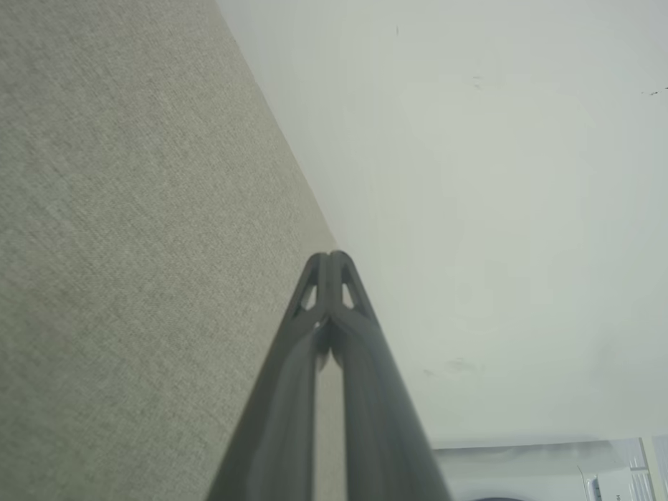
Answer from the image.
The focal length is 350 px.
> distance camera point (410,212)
It's about 0.665 m away.
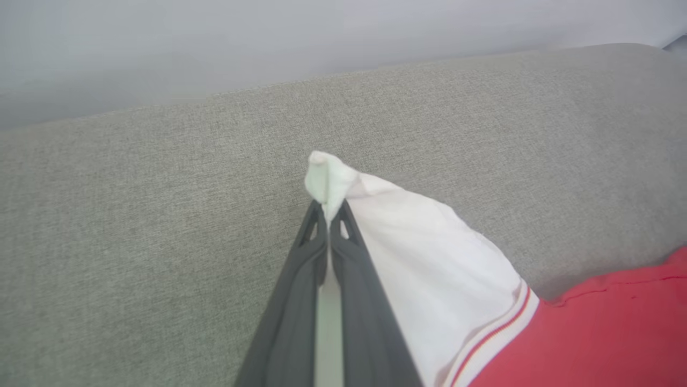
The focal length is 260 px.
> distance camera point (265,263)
It's about 0.167 m away.
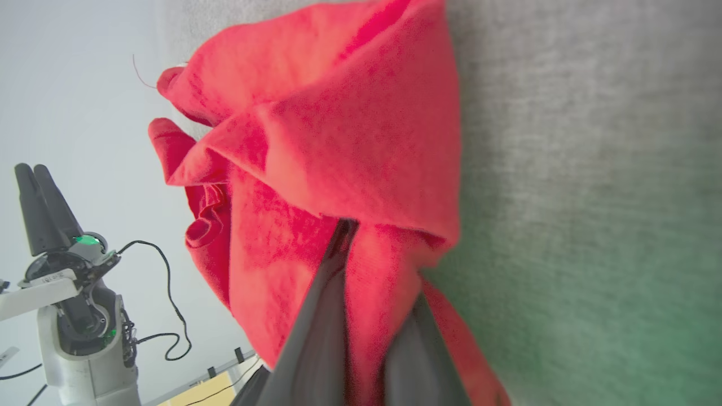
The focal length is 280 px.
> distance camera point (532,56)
It's about 0.064 m away.
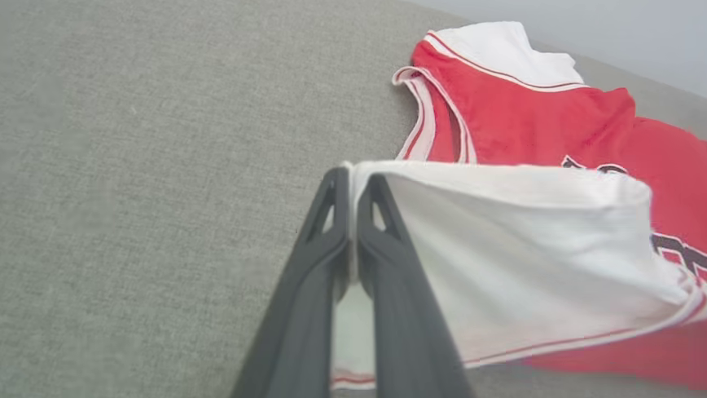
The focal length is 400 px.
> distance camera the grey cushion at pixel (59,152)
It's about 0.225 m away.
